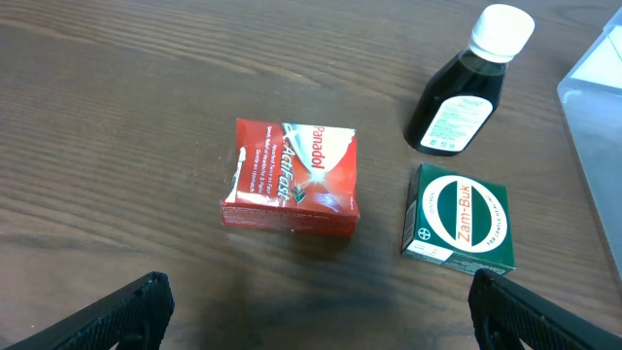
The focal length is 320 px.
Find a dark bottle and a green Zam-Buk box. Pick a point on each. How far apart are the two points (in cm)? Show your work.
Dark bottle: at (461, 96), depth ≈ 21.0 cm
Green Zam-Buk box: at (457, 225), depth ≈ 19.8 cm
Difference in the image plane ≈ 8.4 cm
Depth difference = 21.0 - 19.8 = 1.2 cm
Straight-line distance = √(difference in the image plane² + depth difference²) = √(8.4² + 1.2²) = 8.5 cm
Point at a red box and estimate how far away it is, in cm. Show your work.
Location: (293, 193)
Edges: (235, 172), (355, 183)
Size in the image = √((355 - 235)² + (183 - 172)²) = 121 px
Actual size ≈ 7.6 cm
Distance from the camera = focal length · actual size / size in the image = 320 · 7.6 / 121 = 20.1 cm
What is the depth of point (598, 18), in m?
0.427
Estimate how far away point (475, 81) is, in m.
0.201
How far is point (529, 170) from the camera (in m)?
0.263
